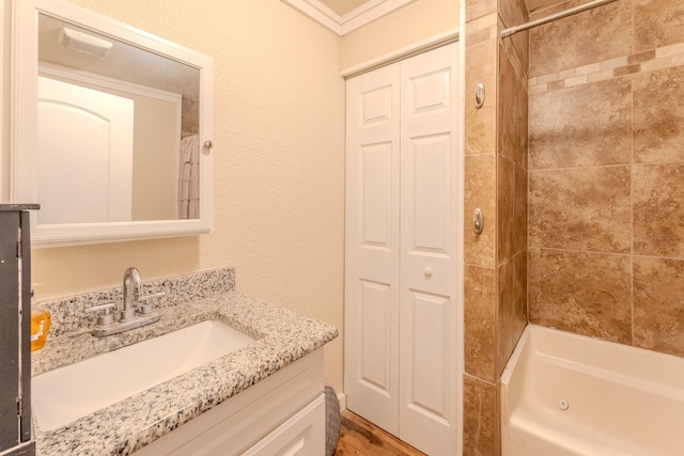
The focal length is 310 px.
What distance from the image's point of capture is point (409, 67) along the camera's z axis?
1.59 metres

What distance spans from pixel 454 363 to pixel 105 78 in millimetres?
1732

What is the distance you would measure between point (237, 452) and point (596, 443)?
1276mm

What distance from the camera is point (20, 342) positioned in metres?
0.40

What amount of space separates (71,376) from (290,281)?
36.4 inches

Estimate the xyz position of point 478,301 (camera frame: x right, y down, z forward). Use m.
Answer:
(0.58, 0.31, 1.32)

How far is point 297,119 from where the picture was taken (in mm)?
1592

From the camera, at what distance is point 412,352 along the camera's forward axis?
1.63m

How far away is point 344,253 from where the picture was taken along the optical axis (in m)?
1.91

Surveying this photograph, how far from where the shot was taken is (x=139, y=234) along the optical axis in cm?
97

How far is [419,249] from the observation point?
5.22ft

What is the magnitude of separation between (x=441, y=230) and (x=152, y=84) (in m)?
1.30

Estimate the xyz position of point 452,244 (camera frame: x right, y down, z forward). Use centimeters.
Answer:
(52, 8, 146)

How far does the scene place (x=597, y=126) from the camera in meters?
1.60

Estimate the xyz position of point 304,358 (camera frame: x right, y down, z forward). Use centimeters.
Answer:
(-10, 35, 84)

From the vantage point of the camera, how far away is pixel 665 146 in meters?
1.43

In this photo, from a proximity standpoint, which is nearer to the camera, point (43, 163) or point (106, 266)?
point (43, 163)

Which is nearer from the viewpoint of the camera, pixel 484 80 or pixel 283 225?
pixel 484 80

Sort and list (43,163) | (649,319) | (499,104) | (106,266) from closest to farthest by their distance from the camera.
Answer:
(43,163)
(106,266)
(499,104)
(649,319)

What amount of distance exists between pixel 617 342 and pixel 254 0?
94.9 inches

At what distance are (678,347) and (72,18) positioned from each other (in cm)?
261

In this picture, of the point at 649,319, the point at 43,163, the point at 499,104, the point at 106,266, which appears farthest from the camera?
the point at 649,319
